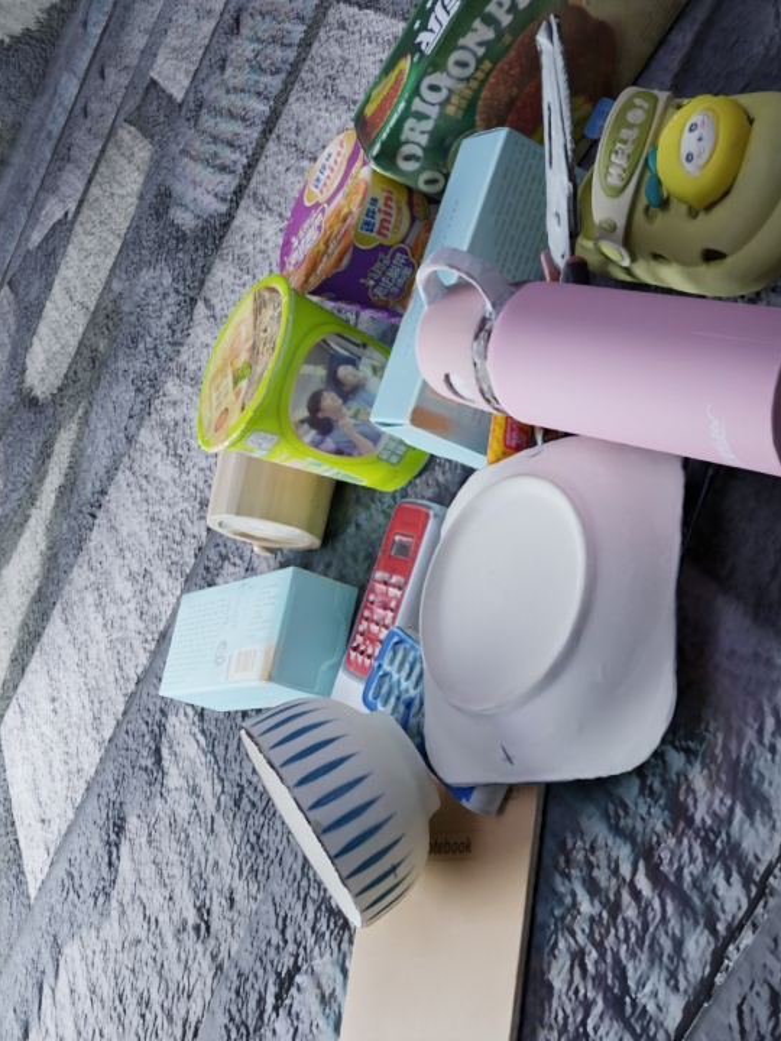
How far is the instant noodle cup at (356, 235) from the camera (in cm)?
83.7
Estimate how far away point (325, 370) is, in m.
0.751
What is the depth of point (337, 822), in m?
0.624
